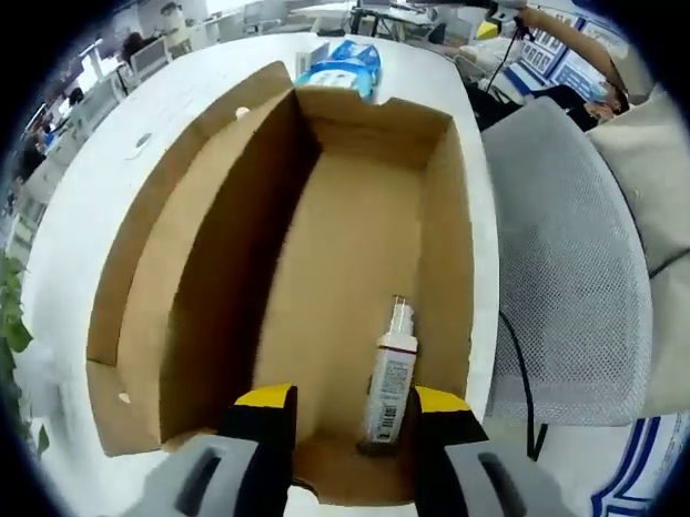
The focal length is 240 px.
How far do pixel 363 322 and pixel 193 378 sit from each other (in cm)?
13.5

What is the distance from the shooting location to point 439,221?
17.7 centimetres

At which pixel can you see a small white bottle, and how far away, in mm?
(391, 379), 142 mm

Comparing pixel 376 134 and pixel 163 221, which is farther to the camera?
pixel 376 134

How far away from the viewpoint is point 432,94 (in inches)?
13.86

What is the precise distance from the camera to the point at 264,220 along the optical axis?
190mm

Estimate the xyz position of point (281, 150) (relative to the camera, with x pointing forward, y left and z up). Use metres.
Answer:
(0.189, 0.058, 0.098)

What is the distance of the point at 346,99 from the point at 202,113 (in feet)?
0.596

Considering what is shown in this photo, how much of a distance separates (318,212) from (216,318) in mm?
134

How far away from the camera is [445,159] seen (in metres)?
0.182

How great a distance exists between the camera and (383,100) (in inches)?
12.54

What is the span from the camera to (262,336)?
0.174 meters

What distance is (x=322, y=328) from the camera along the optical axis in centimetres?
18.0

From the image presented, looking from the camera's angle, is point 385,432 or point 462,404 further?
point 385,432

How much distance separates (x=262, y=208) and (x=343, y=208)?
0.079 m

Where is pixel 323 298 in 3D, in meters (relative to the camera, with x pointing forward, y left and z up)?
(0.190, 0.018, -0.033)

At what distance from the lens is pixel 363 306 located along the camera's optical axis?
7.44 inches

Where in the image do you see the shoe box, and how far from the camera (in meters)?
[355, 269], 0.201 meters

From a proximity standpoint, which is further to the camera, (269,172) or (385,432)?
(269,172)
